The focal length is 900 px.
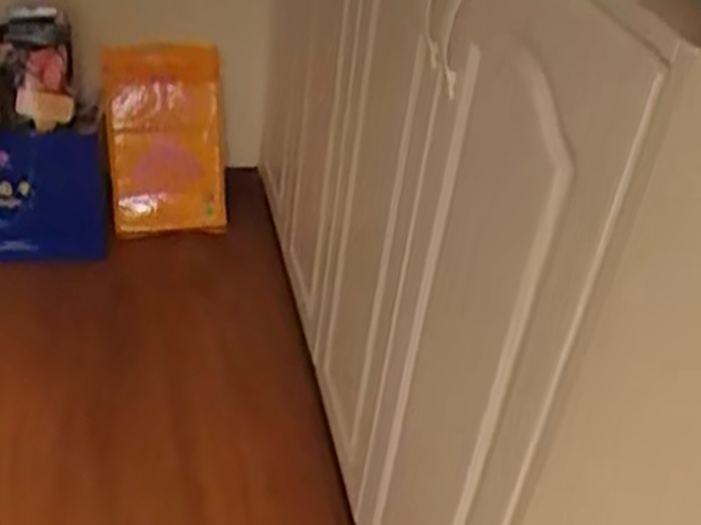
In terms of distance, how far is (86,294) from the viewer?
68.80 inches

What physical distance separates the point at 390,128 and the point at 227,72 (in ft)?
2.413

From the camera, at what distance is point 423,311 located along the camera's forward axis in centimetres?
116.1

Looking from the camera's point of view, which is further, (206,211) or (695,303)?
(206,211)

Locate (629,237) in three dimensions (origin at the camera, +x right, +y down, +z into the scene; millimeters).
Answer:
(246, -22, 798)

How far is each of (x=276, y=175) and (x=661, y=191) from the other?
1091 mm

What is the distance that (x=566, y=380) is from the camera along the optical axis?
3.159 ft

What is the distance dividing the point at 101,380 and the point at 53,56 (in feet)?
1.910

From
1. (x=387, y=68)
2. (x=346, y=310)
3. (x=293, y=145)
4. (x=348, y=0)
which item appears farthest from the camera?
(x=293, y=145)

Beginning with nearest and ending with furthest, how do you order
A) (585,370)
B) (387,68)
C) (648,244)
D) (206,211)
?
(648,244) → (585,370) → (387,68) → (206,211)

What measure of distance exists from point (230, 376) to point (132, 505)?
0.883 feet

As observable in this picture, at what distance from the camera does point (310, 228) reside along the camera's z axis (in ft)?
5.121

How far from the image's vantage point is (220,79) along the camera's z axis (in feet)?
5.796

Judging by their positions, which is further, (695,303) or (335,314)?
(335,314)

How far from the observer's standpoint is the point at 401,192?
1126 mm

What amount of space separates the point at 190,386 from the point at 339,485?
35.6 centimetres

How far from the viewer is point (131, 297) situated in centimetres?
174.0

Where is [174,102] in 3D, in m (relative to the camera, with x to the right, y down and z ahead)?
(-0.345, -0.314, 1.759)

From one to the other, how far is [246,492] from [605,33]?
3.104 ft

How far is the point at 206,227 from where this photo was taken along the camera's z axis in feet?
5.963

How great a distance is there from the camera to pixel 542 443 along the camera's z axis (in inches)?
39.98

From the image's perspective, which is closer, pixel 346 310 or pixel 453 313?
pixel 453 313

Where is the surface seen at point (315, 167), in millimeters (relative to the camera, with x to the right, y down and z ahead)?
(-58, -158, 1487)
